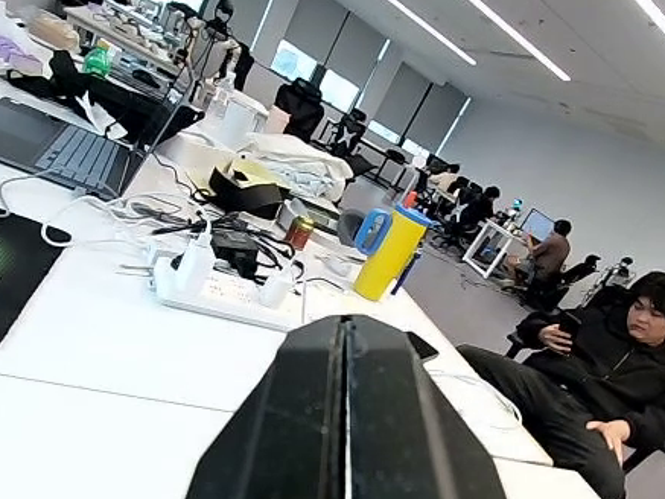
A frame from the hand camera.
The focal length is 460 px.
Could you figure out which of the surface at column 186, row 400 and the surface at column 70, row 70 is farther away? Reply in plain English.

Farther: the surface at column 70, row 70

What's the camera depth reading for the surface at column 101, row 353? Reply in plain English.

It's 45.0 cm away.

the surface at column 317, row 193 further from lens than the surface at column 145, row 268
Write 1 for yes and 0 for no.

1

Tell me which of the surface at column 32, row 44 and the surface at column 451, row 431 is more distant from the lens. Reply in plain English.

That's the surface at column 32, row 44.

